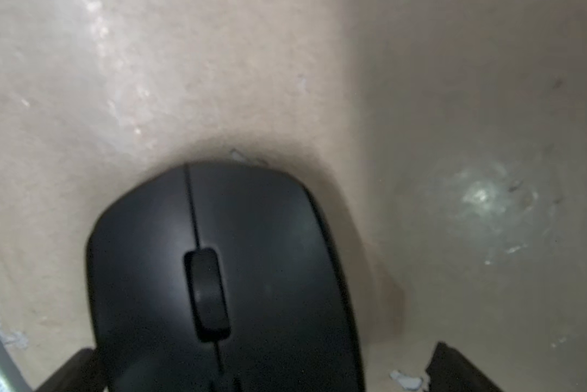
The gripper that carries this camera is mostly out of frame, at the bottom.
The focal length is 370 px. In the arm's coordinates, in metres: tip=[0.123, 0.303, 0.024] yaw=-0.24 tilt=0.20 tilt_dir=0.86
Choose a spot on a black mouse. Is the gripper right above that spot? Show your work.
Black mouse: pixel (223, 317)
Going straight down, the gripper lands at: (267, 380)
Offset right in the image ≈ -0.011 m
Offset up in the image ≈ 0.027 m
Image right, in the arm's axes = (cos(yaw), sin(yaw)) = (cos(-0.24), sin(-0.24)) = (0.971, -0.238)
Image up, in the arm's axes = (-sin(yaw), cos(yaw)) = (0.238, 0.971)
Move = offset right × image right + offset up × image up = -0.011 × (0.971, -0.238) + 0.027 × (0.238, 0.971) = (-0.004, 0.029) m
New position = tip + move = (0.123, 0.303) + (-0.004, 0.029) = (0.119, 0.332) m
Distance to move = √((-0.004)² + 0.029²) = 0.029 m
Lined up (within 0.02 m)? 0.029 ≥ 0.02, so no
